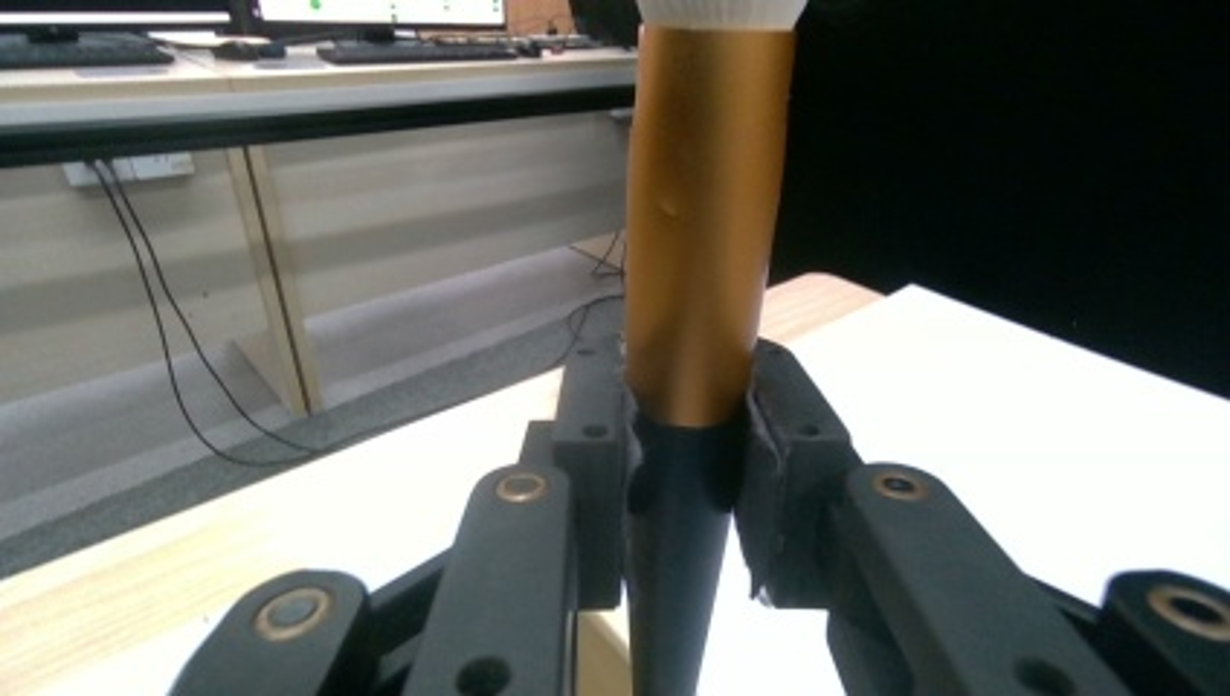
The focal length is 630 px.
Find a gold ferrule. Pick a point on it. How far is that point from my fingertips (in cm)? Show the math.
Where the fingertips would meet: pixel (669, 389), depth ~ 11.4 cm
Gold ferrule: pixel (706, 155), depth ~ 7.2 cm
Forward = object depth - fingertip depth = 7.2 - 11.4 = -4.2 cm
Right of the fingertips ~ 0.1 cm
Down from the fingertips ~ -2.9 cm
Distance = sqrt(forward**2 + right**2 + down**2) = sqrt((-4.2)**2 + 0.1**2 + (-2.9)**2) = 5.1 cm
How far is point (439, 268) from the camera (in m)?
1.508
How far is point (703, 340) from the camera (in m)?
0.080
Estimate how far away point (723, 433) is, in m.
0.086
